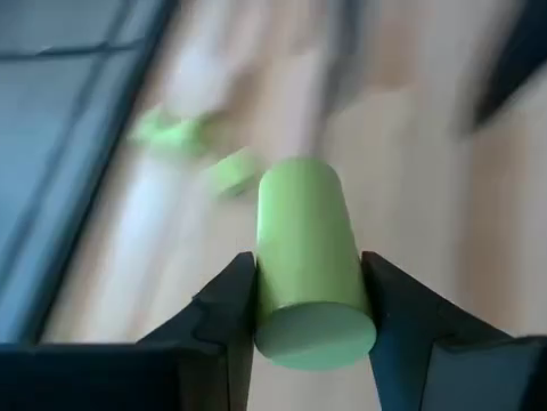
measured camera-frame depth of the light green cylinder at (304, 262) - 8.7 centimetres
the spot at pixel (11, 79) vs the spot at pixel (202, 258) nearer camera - the spot at pixel (202, 258)
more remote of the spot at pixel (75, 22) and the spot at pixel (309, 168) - the spot at pixel (75, 22)
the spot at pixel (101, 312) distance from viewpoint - 32.5 centimetres
